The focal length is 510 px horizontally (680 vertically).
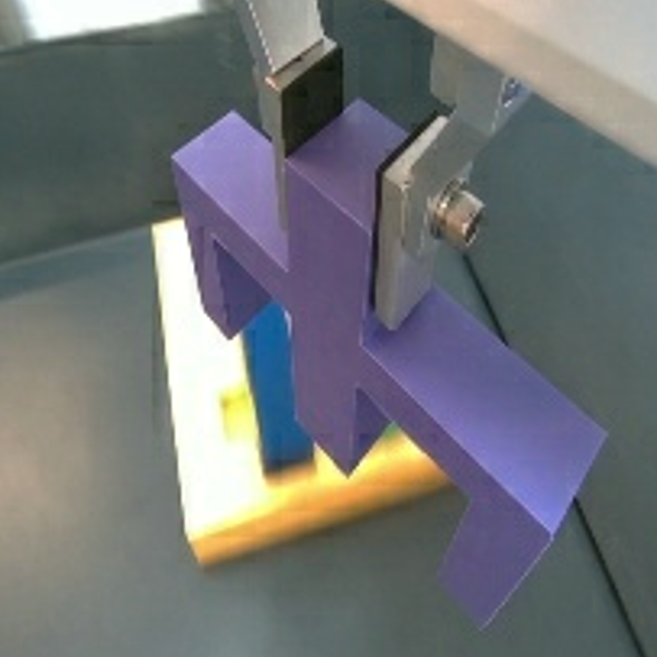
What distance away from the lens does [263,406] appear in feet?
1.185

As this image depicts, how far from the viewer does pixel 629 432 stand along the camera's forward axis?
39.2cm

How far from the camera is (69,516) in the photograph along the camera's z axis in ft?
1.319

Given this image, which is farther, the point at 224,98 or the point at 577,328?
the point at 224,98

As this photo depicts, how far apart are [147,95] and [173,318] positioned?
0.169 m

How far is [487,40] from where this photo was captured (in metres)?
0.075

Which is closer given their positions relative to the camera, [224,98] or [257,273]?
[257,273]

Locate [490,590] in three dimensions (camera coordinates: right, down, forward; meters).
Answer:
(0.051, 0.062, 0.155)

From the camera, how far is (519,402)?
13.8cm

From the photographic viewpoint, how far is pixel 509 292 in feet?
1.601

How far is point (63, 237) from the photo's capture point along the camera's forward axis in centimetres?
52.5

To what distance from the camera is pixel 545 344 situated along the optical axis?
45.4 centimetres

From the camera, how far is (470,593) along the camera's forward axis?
0.545 ft

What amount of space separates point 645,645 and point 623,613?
2.2 centimetres

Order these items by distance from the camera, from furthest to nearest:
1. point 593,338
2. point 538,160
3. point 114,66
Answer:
point 538,160
point 114,66
point 593,338

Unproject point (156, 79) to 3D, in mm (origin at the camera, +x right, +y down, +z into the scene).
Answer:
(-159, -173, 472)

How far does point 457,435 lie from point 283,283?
0.067 m

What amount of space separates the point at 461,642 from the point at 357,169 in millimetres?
326

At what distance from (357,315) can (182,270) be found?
0.341 metres

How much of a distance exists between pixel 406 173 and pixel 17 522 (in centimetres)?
41.7

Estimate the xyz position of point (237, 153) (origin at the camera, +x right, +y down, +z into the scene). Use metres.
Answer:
(-0.033, -0.048, 0.186)

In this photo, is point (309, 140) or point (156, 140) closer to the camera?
point (309, 140)

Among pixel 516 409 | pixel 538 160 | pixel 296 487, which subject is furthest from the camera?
pixel 538 160
